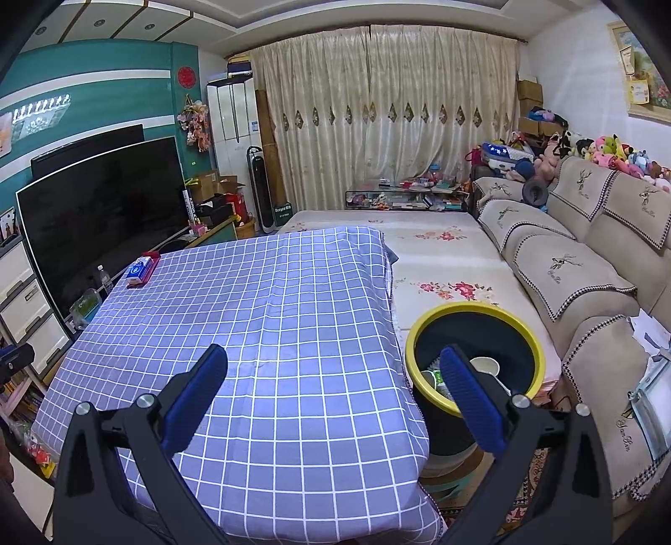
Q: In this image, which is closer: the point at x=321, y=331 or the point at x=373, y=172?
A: The closer one is the point at x=321, y=331.
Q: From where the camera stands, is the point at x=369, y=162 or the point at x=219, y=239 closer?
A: That's the point at x=219, y=239.
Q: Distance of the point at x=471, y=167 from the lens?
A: Somewhere near 7.8 feet.
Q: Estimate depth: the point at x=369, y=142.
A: 8.5 feet, roughly.
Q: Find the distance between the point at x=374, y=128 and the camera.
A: I'd estimate 8.2 feet.
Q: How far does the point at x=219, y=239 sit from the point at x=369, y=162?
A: Roughly 5.9 feet.
